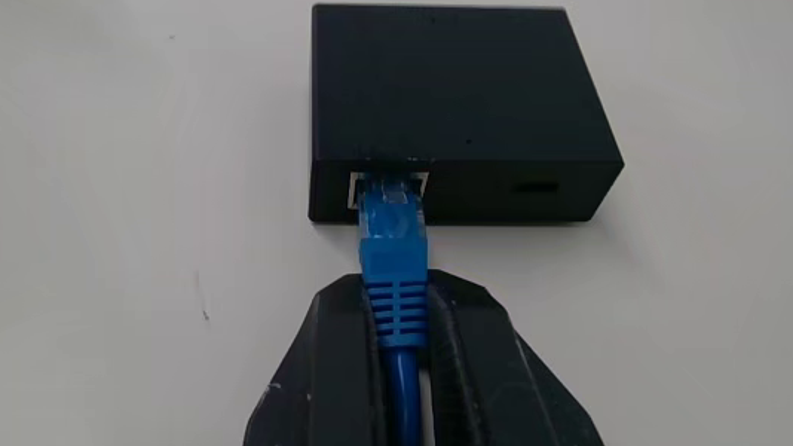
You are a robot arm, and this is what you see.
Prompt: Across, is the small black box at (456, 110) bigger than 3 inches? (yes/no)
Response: no

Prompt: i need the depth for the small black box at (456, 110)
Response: 106 millimetres

